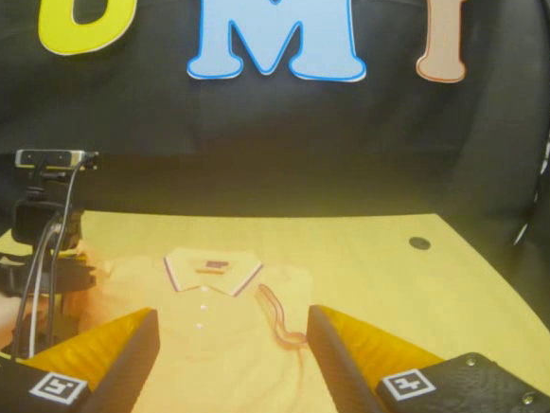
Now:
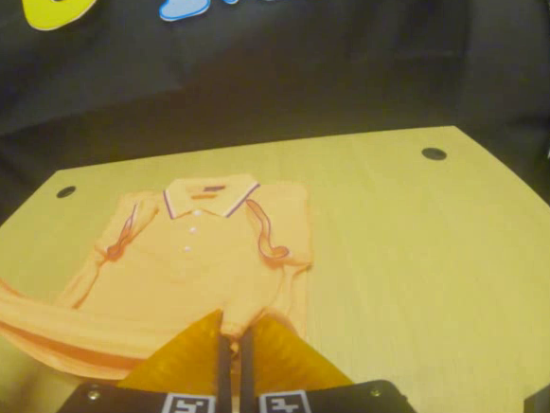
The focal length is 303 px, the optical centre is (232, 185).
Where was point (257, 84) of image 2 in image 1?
[268, 160]
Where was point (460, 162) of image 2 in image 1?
[442, 252]
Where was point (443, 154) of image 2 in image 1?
[427, 244]
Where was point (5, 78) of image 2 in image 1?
[0, 93]
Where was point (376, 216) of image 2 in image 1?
[373, 305]
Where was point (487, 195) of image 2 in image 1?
[465, 284]
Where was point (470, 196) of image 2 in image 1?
[451, 285]
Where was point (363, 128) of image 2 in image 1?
[356, 211]
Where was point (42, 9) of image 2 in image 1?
[58, 29]
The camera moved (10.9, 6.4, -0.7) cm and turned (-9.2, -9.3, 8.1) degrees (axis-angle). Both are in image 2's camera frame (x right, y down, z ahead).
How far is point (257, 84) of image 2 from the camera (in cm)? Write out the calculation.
Same point in image 1: (268, 160)
Lens distortion: too large to triangulate
Depth by eye ≈ 61.2 cm
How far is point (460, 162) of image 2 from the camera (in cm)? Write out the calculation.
Same point in image 1: (442, 252)
Lens distortion: too large to triangulate
Depth by eye ≈ 47.9 cm
